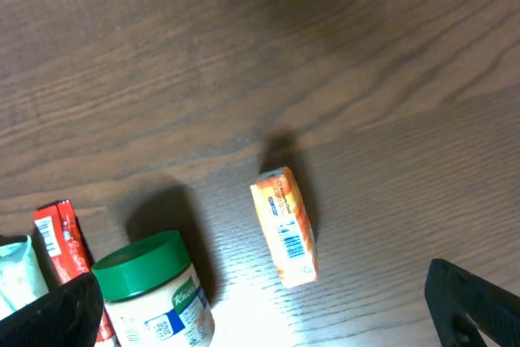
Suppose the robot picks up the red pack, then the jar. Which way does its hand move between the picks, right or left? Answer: right
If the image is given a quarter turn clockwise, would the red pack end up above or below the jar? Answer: above
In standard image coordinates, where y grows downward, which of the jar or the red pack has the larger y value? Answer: the jar
